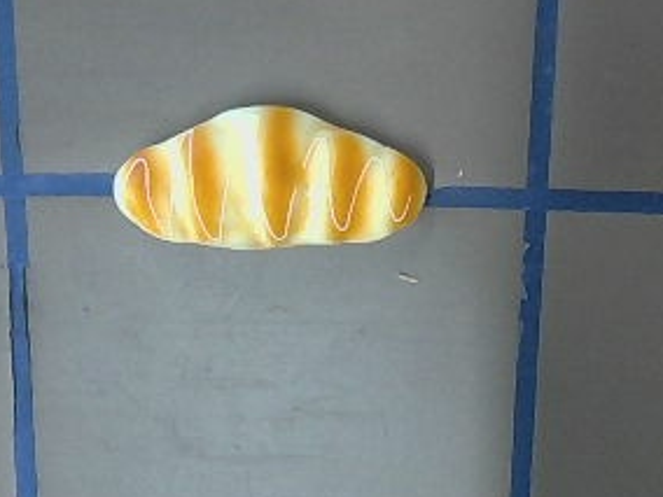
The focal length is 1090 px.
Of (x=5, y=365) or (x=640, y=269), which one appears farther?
(x=5, y=365)

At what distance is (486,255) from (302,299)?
0.09 metres

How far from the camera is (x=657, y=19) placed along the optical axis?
472 millimetres

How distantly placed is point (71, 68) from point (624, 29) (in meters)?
0.24

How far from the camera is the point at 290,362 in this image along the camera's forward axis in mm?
513

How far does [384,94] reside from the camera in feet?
1.61

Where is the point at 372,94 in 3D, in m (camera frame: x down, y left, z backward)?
(-0.068, -0.019, -0.491)

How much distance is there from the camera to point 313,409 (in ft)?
1.69

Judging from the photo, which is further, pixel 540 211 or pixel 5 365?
pixel 5 365

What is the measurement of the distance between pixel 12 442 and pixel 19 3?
20.3cm

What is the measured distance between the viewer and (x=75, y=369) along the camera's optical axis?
525 millimetres

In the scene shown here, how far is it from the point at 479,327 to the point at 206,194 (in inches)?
5.39

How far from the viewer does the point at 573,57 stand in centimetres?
47.9

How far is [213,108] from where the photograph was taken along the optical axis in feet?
1.64

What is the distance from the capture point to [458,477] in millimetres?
512

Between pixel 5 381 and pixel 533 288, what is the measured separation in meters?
0.25

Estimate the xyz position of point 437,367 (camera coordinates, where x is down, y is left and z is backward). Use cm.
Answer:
(5.6, -4.9, -50.6)

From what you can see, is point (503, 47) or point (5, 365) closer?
point (503, 47)

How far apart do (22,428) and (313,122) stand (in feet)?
0.68

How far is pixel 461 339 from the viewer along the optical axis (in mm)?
503

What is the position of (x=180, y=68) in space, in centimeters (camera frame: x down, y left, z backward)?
(-7.9, 6.5, -49.9)
